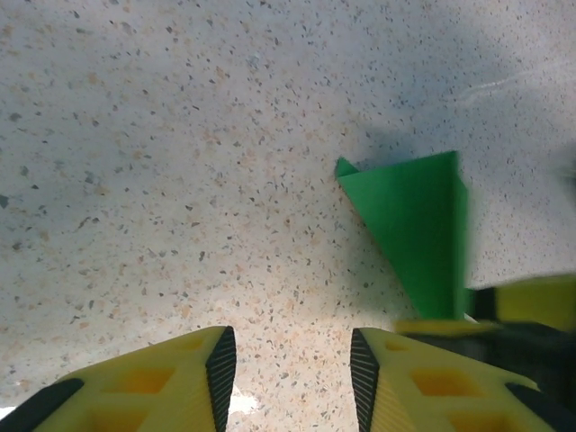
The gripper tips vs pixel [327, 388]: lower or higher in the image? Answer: higher
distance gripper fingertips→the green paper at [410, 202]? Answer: 13.7 centimeters
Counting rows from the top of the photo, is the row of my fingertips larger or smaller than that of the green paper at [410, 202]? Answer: larger
